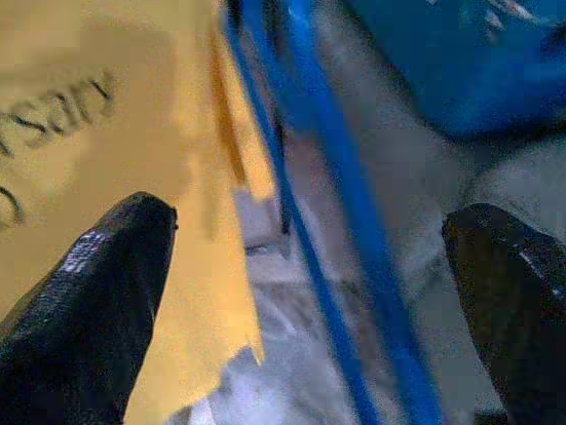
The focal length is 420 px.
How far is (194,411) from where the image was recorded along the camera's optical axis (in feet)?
2.33

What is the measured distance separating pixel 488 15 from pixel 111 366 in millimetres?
441

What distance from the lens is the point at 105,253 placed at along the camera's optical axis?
70 millimetres

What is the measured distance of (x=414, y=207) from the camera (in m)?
0.51

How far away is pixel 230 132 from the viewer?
34.3 cm

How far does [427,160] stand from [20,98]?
0.43 m

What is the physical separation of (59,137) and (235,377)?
2.058 ft

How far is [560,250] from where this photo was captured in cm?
7.3

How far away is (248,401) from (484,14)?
675mm

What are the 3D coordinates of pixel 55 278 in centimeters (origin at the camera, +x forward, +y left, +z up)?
(6.4, 3.6, -1.0)

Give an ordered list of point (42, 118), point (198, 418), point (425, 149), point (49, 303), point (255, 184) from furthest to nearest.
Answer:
point (198, 418), point (425, 149), point (255, 184), point (42, 118), point (49, 303)

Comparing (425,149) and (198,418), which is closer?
(425,149)

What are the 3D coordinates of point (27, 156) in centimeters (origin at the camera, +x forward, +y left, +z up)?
(21.7, 13.7, 3.0)

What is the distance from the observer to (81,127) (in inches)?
9.22

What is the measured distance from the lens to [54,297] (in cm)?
6.1

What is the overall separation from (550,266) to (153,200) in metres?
0.08

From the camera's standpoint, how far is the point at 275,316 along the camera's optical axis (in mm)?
811

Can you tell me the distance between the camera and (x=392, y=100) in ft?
1.86

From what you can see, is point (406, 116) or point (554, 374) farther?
point (406, 116)

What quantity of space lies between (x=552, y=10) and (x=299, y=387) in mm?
657

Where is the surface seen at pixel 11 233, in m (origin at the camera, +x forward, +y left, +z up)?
(0.223, 0.149, -0.012)

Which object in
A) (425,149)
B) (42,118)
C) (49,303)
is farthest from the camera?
(425,149)

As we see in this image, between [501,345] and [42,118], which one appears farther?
[42,118]
